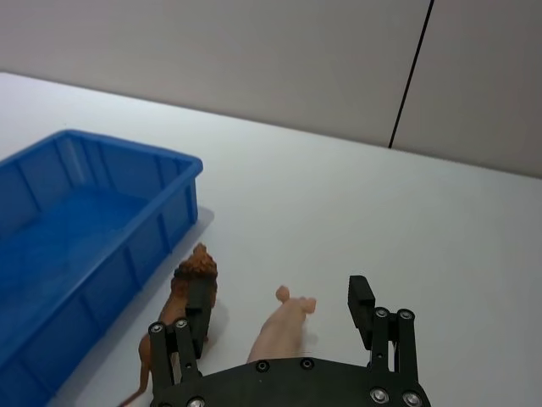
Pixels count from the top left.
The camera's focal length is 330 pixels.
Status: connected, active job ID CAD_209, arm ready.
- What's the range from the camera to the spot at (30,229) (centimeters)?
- 33.9 centimetres.
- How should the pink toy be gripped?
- Gently, around its body.
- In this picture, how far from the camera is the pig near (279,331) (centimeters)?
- 22.0 centimetres.
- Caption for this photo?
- A black gripper reaches over toy animals beside a blue bin on a white surface.
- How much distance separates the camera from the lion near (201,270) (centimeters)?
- 23.2 centimetres.
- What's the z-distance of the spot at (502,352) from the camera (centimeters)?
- 26.2 centimetres.
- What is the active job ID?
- The active job ID is CAD_209.
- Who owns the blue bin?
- Can't tell from the photo.
